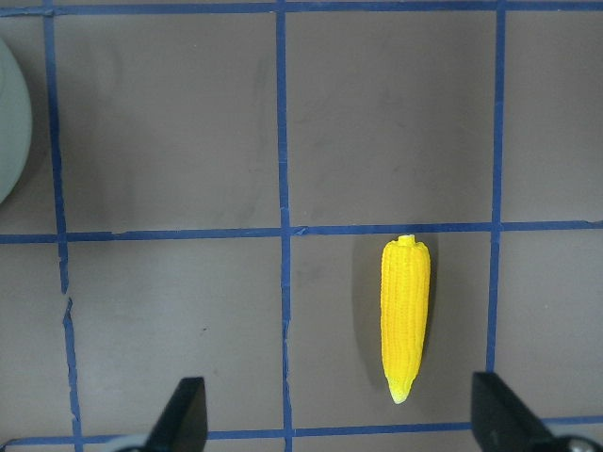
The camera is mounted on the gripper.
Q: the camera and the spot at (435, 55) more than 900 millimetres apart? Answer yes or no.
A: no
Q: I'd like the distance from the camera to the spot at (430, 20).
A: 460 millimetres
Q: Where along the depth axis is the spot at (250, 272), counting from the camera?
A: 487 millimetres
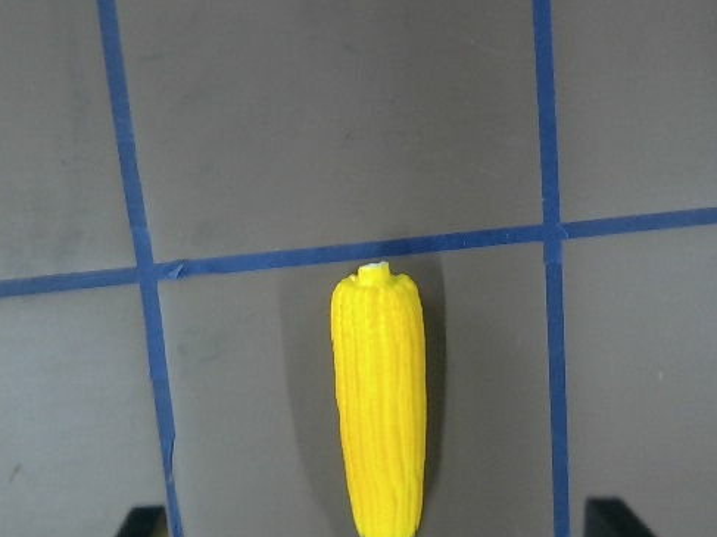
Q: the camera and the spot at (365, 80) more than 200 millimetres apart? Answer yes or no.
A: yes
Q: I'd like the distance from the camera to the spot at (663, 294).
A: 412 millimetres
Q: Where along the depth axis is the spot at (551, 36), counting from the camera?
A: 382 millimetres
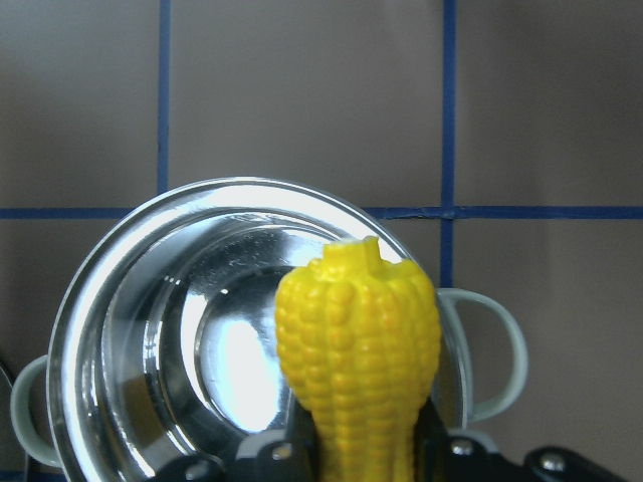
Q: the camera and the spot at (226, 116) more than 1000 millimetres apart? Answer yes or no.
A: no
Q: I'd like the distance from the camera to the spot at (239, 372).
A: 359 millimetres
Q: Where along the depth axis is the spot at (86, 407), counting from the camera?
A: 278 millimetres
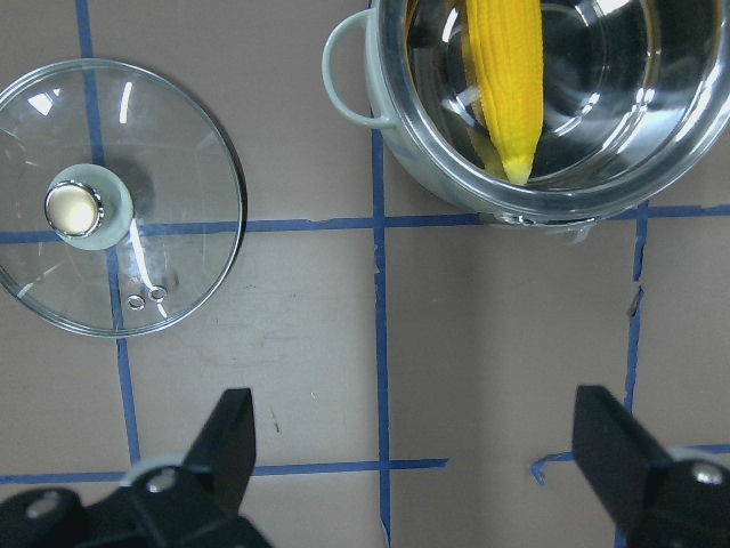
Q: the camera and the spot at (630, 385) more than 1000 millimetres apart? Answer yes or no.
A: no
Q: I'd like the distance from the camera to the spot at (665, 24).
A: 373 millimetres
Q: Where along the depth axis is the spot at (420, 30), counting from the camera?
A: 394 millimetres
